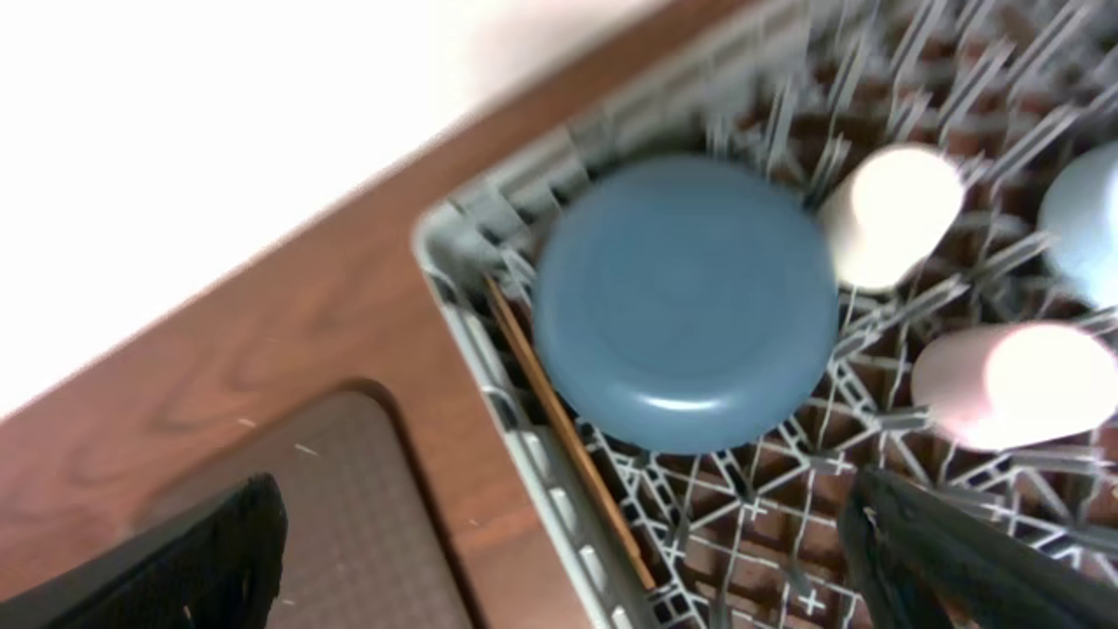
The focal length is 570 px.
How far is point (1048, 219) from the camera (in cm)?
34.1
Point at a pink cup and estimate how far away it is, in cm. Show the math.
Location: (1015, 381)
Opposite edges: (1010, 324), (1020, 444)
Apparent size = √((1020 - 1010)² + (444 - 324)²) = 120 px
Actual size ≈ 6.5 cm
Distance = focal length · actual size / apparent size = 570 · 6.5 / 120 = 30.9 cm
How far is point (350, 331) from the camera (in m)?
0.515
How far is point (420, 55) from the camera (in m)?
0.441
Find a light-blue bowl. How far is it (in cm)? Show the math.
Location: (685, 313)
Opposite edges: (542, 257), (829, 353)
Apparent size = √((829 - 542)² + (353 - 257)²) = 303 px
Actual size ≈ 18.0 cm
Distance = focal length · actual size / apparent size = 570 · 18.0 / 303 = 33.9 cm
